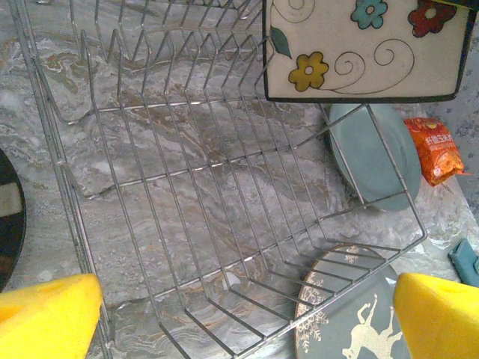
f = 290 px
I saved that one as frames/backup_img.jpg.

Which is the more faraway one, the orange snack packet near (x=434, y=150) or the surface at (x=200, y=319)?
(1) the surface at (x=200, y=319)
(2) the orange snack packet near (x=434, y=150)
2
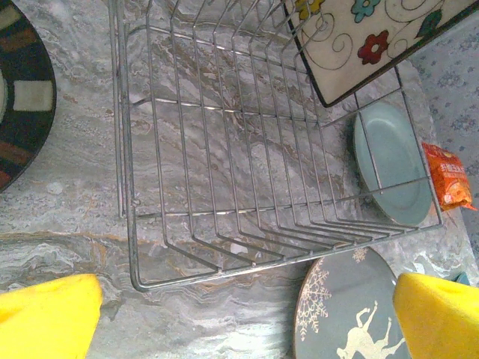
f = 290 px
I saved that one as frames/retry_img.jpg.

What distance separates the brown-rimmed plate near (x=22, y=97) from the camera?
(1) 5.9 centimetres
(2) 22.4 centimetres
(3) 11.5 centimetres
2
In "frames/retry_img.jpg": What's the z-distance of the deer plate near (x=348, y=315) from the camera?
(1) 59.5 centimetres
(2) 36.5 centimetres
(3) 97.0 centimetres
2
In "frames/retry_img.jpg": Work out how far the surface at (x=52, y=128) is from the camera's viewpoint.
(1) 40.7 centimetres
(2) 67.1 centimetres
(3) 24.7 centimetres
3
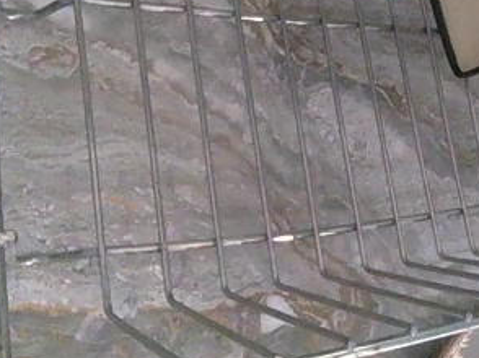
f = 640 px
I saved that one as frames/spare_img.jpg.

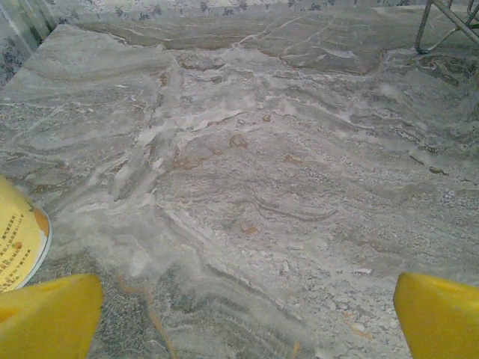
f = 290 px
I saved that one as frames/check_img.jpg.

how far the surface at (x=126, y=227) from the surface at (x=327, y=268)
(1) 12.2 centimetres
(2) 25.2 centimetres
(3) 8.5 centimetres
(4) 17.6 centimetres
1
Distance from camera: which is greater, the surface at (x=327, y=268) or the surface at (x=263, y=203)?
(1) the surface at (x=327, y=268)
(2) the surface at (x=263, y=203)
2
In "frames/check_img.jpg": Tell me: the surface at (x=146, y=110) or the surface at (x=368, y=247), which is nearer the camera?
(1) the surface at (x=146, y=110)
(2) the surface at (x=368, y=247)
2
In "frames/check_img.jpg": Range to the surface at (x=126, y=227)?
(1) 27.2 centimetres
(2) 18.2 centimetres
2
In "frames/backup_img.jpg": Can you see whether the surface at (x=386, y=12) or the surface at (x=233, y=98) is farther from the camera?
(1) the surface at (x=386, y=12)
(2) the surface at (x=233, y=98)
2
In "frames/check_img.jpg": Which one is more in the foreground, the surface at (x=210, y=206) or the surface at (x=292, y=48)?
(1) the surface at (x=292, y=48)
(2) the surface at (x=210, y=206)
2
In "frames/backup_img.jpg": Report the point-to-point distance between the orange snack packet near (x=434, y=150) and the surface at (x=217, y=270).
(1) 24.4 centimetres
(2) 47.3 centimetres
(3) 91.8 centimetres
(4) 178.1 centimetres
2
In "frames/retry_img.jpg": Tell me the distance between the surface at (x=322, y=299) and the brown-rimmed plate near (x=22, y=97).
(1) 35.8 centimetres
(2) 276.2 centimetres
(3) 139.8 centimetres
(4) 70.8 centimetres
1
